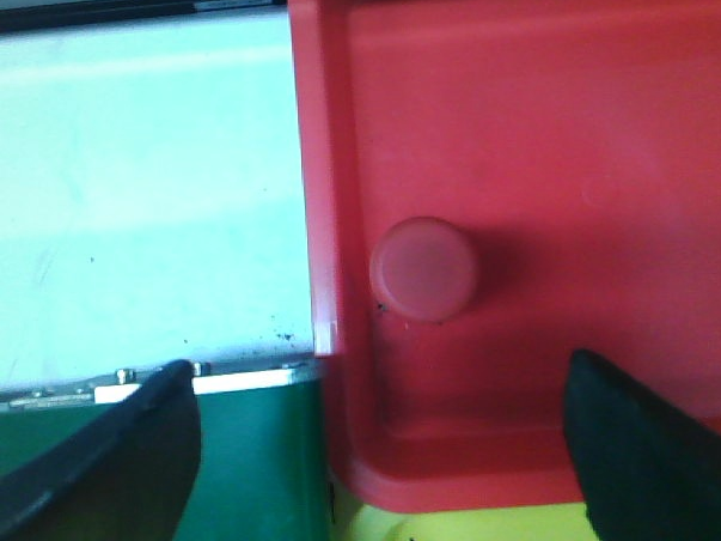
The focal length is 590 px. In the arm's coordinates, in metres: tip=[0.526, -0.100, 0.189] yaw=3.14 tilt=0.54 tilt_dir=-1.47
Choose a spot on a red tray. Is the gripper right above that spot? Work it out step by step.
Red tray: pixel (575, 122)
Spot straight below the gripper: (415, 368)
Offset right in the image ≈ 0.082 m
Offset up in the image ≈ 0.115 m
Image right, in the arm's axes = (cos(yaw), sin(yaw)) = (cos(3.14), sin(3.14)) = (-1.000, 0.002)
Image up, in the arm's axes = (-sin(yaw), cos(yaw)) = (-0.002, -1.000)
Move = offset right * image right + offset up * image up = 0.082 * (-1.000, 0.002) + 0.115 * (-0.002, -1.000) = (-0.082, -0.115) m
Goal = tip + move = (0.526, -0.100) + (-0.082, -0.115) = (0.444, -0.215) m
Length of the move = sqrt((-0.082)^2 + (-0.115)^2) = 0.141 m
Lined up (within 0.02 m)? 0.141 >= 0.02, so no
